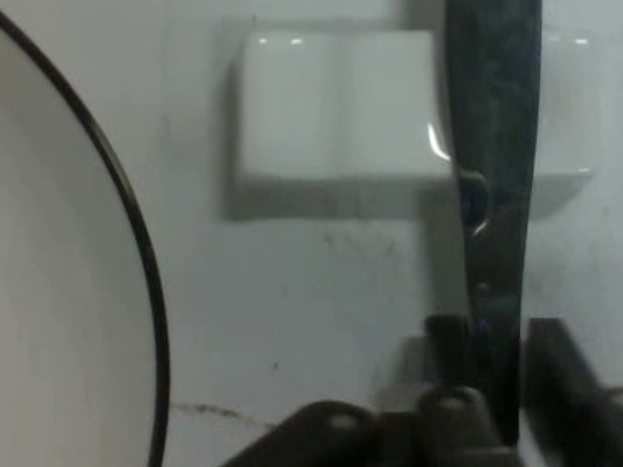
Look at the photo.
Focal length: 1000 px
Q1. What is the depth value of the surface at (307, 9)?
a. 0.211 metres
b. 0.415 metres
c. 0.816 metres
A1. a. 0.211 metres

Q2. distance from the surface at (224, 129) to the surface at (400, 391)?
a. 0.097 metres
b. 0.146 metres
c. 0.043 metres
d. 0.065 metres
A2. d. 0.065 metres

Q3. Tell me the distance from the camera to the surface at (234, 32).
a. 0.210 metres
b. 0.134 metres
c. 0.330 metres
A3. a. 0.210 metres

